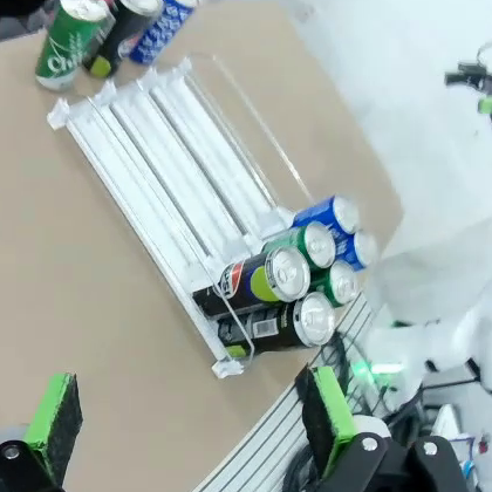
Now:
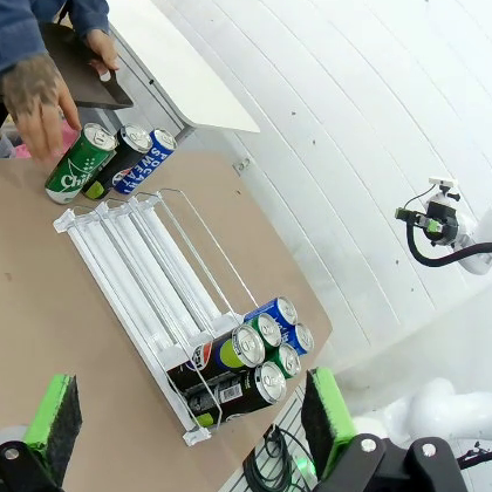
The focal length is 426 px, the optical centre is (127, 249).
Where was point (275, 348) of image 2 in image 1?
[325, 269]
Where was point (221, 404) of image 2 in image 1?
[254, 339]
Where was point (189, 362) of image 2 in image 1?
[216, 286]
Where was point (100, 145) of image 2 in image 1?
[84, 16]
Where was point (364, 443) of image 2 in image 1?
on the gripper
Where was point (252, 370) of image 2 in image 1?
[291, 305]
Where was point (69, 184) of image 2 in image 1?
[59, 68]
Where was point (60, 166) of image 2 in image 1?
[45, 46]
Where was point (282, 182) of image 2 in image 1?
[351, 34]
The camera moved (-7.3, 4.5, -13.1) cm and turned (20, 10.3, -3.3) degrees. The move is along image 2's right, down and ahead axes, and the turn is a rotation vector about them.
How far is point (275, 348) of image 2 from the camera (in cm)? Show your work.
In image 1: (325, 269)
Lens distortion: too large to triangulate
Depth ≈ 55.4 cm
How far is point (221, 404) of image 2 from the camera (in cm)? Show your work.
In image 1: (254, 339)
Lens distortion: too large to triangulate
Depth ≈ 52.3 cm
